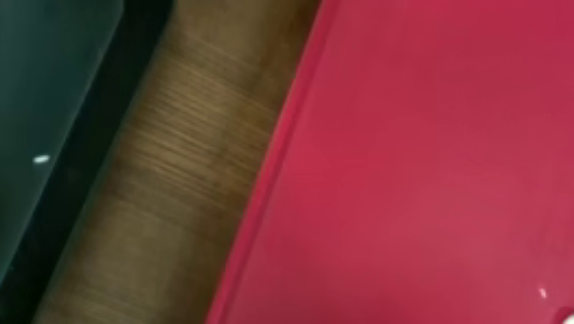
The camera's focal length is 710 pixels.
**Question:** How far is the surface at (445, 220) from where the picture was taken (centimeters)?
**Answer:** 37.3 centimetres

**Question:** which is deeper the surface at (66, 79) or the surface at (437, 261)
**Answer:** the surface at (437, 261)

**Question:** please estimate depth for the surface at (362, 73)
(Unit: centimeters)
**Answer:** 34.4 centimetres

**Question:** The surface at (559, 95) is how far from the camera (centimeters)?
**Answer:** 39.7 centimetres

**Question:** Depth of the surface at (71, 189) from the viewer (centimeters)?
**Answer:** 27.3 centimetres

